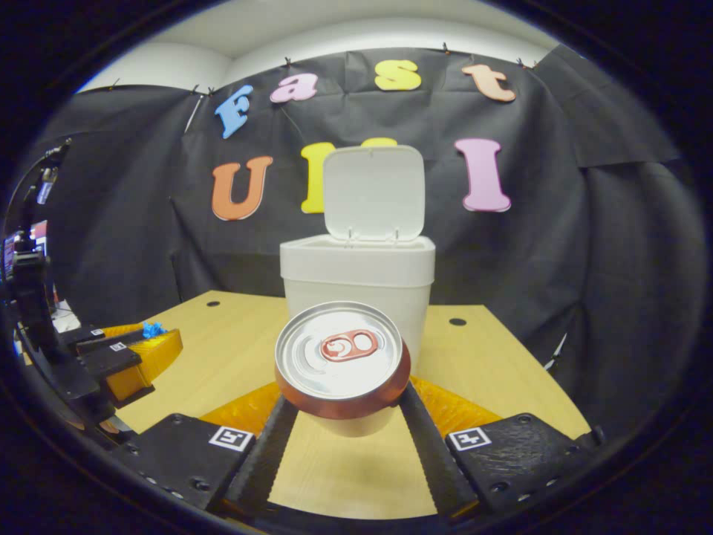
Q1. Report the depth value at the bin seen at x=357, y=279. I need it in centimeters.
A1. Roughly 26.9 centimeters.

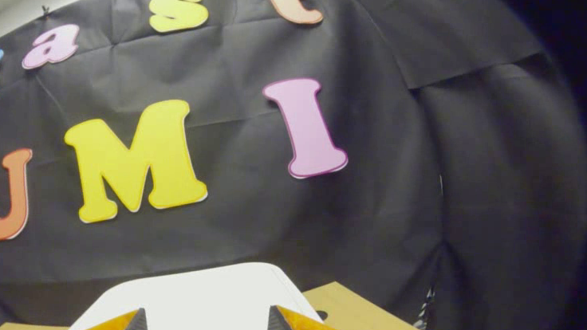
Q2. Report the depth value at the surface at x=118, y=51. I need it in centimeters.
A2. Roughly 56.6 centimeters.

